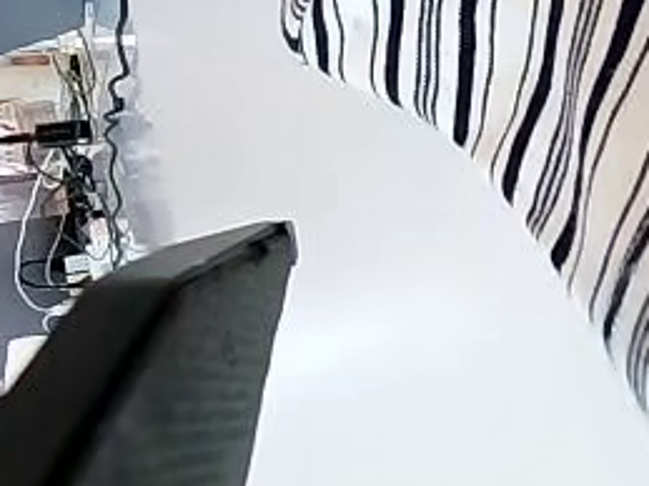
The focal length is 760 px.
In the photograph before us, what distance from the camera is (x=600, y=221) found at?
0.098 metres

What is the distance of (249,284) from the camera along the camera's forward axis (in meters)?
0.091

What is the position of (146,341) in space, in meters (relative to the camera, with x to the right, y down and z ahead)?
(-0.015, 0.008, 0.071)

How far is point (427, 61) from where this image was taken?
0.482ft

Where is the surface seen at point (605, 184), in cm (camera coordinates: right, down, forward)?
(3.7, -0.8, 9.7)

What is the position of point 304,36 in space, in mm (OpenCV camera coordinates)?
(-5, -55, 205)

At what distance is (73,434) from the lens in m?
0.064

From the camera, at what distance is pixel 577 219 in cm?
10.5

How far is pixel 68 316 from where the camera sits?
3.01 inches

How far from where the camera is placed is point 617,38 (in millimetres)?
94

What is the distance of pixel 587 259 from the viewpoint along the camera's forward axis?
102 millimetres

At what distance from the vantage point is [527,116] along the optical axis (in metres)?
0.118
